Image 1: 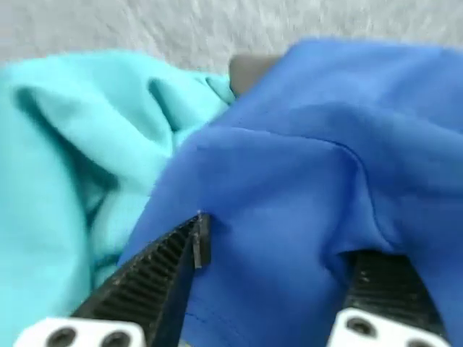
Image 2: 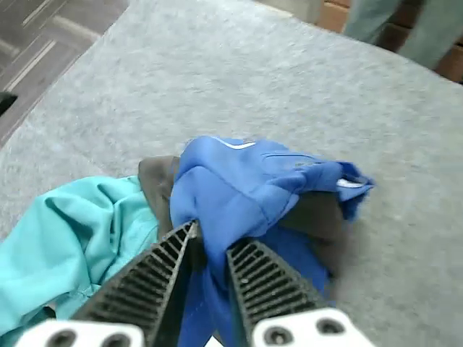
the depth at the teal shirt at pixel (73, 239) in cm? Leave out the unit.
30.1
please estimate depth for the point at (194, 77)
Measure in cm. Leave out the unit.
41.3
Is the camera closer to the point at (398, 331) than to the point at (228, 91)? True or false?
true
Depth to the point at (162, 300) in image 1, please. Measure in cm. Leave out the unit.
8.6
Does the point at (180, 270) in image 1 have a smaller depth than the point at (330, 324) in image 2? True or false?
false
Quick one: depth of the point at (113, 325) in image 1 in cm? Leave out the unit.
7.3
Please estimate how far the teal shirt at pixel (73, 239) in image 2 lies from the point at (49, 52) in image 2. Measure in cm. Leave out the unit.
138.4
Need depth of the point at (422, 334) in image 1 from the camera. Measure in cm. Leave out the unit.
7.0
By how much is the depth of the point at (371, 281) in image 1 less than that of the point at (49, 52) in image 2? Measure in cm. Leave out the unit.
131.9
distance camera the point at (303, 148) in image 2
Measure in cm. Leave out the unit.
36.7
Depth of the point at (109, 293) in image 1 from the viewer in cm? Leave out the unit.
8.7
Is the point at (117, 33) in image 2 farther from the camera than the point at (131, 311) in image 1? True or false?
true
